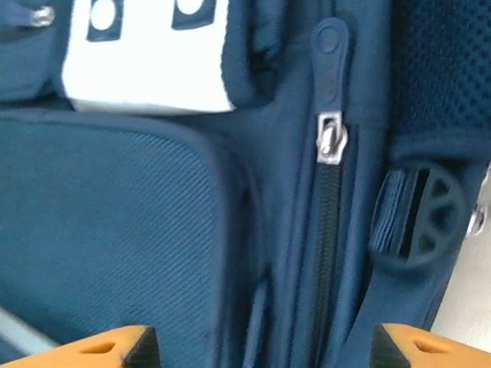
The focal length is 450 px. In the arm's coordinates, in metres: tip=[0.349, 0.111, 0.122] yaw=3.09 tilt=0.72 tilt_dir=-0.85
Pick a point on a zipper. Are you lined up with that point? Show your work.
Zipper: at (328, 138)
Going straight down, the gripper lands at: (362, 293)
Offset right in the picture ~ -0.009 m
Offset up in the picture ~ 0.049 m
Picture right, in the arm's axes = (cos(yaw), sin(yaw)) = (cos(3.09), sin(3.09)) = (-0.999, 0.052)
Picture up, in the arm's axes = (-sin(yaw), cos(yaw)) = (-0.052, -0.999)
Move = offset right * picture right + offset up * picture up = -0.009 * (-0.999, 0.052) + 0.049 * (-0.052, -0.999) = (0.006, -0.049) m
New position = tip + move = (0.349, 0.111) + (0.006, -0.049) = (0.355, 0.062) m
Length of the move = sqrt(0.006**2 + (-0.049)**2) = 0.049 m
Lined up (within 0.02 m)? 0.049 >= 0.02, so no
